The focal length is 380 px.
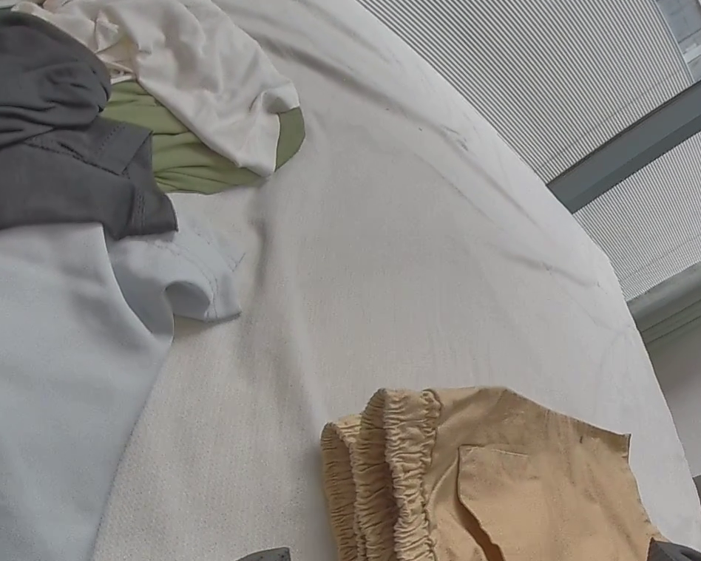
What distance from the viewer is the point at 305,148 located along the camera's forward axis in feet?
1.193

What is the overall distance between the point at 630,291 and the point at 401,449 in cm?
190.6

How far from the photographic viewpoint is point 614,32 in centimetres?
95.9

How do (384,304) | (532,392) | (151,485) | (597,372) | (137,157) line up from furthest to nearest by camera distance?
1. (597,372)
2. (532,392)
3. (384,304)
4. (137,157)
5. (151,485)

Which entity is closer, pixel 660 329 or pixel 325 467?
pixel 325 467

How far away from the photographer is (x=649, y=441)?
0.563m

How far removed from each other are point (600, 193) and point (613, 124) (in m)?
0.267

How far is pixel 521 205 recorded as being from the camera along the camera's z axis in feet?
2.553

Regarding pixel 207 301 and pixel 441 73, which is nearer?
pixel 207 301

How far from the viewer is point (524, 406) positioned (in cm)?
27.7

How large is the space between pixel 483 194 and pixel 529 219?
19.8cm

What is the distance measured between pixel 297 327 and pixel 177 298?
0.078 meters

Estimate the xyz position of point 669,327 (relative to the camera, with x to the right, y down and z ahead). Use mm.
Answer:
(1597, 178, 1500)

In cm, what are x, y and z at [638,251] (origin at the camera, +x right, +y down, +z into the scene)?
(123.2, -18.1, 138.5)

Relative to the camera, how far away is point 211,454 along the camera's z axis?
0.171 meters

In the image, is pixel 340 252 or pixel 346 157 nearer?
pixel 340 252

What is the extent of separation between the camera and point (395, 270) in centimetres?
34.4

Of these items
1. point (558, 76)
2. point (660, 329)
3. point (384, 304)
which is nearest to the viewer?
point (384, 304)

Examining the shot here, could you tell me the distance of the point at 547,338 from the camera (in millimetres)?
479

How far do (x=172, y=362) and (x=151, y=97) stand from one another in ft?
0.606

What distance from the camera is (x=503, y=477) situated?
231mm

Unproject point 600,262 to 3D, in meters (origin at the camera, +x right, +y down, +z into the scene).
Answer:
(0.879, -0.097, 1.196)

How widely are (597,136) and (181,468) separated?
1574 millimetres
